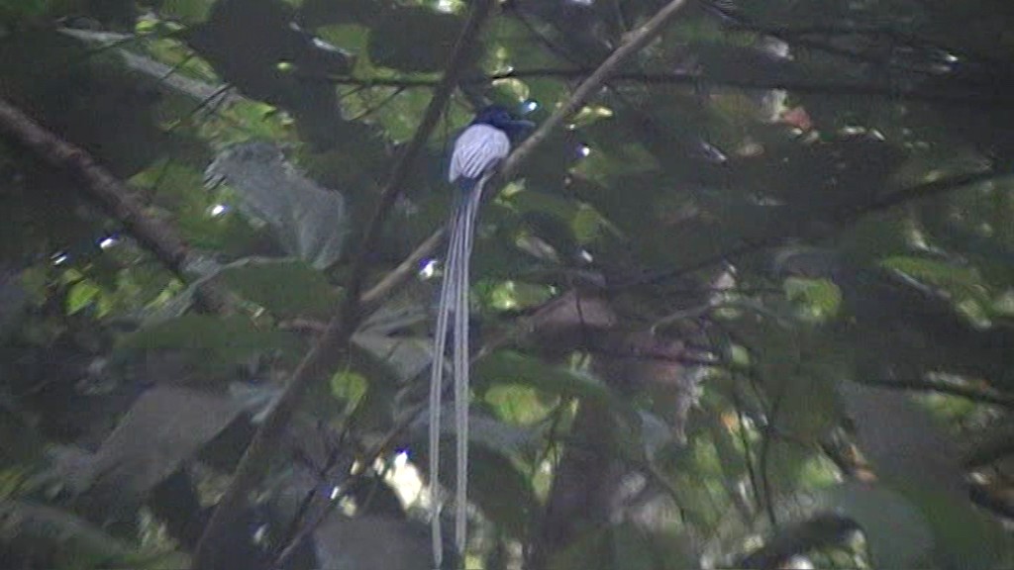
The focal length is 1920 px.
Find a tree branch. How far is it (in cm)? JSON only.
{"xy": [822, 232], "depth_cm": 162.0}
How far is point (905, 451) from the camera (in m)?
1.32
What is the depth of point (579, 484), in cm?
169.5
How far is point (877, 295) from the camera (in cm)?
151.9
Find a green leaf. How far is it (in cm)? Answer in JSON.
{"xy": [211, 336], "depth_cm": 139.6}
